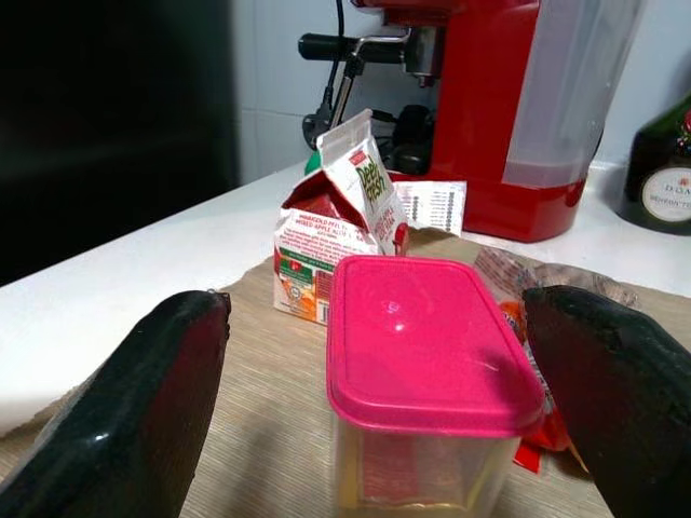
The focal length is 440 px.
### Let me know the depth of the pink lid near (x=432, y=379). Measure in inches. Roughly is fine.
5 in

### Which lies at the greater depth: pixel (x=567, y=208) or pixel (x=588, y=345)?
pixel (x=567, y=208)

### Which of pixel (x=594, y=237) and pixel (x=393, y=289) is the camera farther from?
pixel (x=594, y=237)

